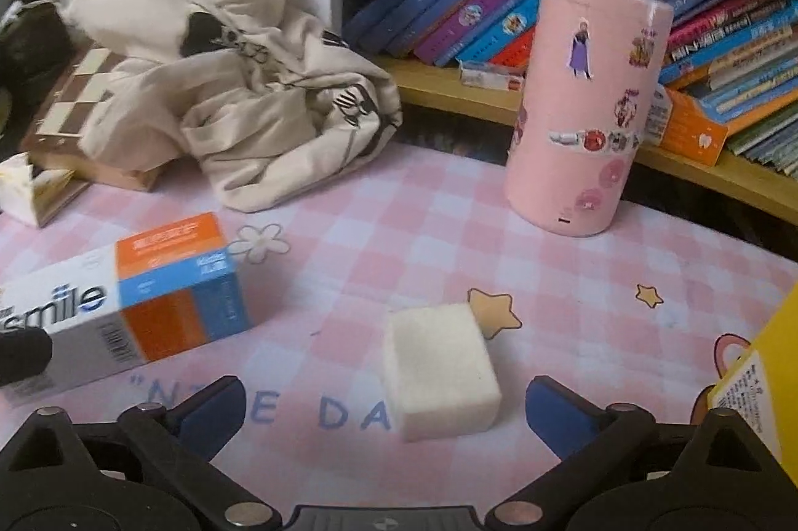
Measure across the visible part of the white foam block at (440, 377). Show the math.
Actual span: about 5.8 cm
Edge pixels: (431, 306), (449, 437)
Apparent span = sqrt((449 - 431)^2 + (437 - 306)^2) = 132 px
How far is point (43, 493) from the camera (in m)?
0.050
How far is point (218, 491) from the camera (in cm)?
6.1
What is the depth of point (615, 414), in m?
0.088
